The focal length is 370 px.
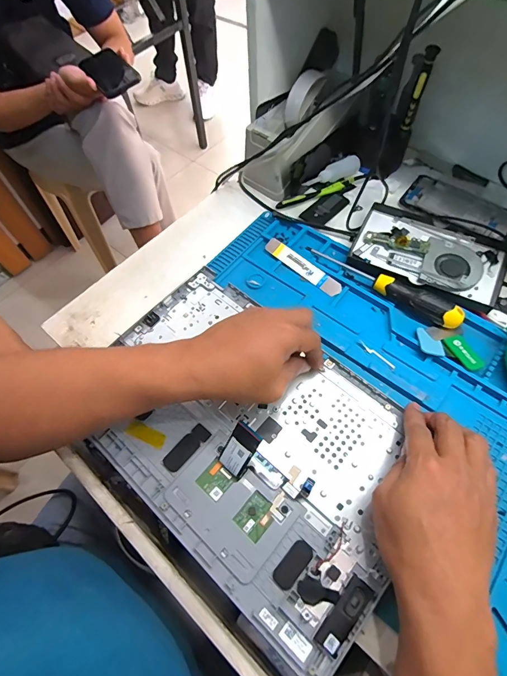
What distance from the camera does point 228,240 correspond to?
52.2 centimetres

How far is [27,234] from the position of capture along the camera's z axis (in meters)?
1.55

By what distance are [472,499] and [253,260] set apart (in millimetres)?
357

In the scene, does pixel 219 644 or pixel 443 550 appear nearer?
pixel 443 550

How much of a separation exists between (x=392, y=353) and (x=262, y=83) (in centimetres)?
40.6

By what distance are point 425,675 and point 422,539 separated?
79 millimetres

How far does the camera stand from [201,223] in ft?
1.75

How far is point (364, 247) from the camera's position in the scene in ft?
1.59

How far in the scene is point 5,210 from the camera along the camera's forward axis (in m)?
1.45

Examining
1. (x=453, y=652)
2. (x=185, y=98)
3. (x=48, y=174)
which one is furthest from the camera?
(x=185, y=98)

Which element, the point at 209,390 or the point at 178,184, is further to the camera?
the point at 178,184

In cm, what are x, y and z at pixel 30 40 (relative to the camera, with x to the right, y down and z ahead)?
(-52.2, -69.8, 84.8)

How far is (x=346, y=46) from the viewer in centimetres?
56.0

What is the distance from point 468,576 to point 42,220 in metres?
1.72

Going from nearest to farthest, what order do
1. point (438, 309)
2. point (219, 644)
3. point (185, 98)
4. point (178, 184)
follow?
point (219, 644), point (438, 309), point (178, 184), point (185, 98)

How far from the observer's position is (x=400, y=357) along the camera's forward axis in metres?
0.41

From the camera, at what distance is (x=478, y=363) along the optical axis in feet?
1.31

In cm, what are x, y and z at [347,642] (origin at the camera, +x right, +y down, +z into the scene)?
(7.5, 24.3, 29.6)

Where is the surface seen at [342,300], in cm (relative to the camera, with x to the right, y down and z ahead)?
(11.2, -4.8, 45.9)

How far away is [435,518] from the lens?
10.53 inches

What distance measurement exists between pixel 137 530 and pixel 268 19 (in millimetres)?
608

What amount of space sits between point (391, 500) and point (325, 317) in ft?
0.71
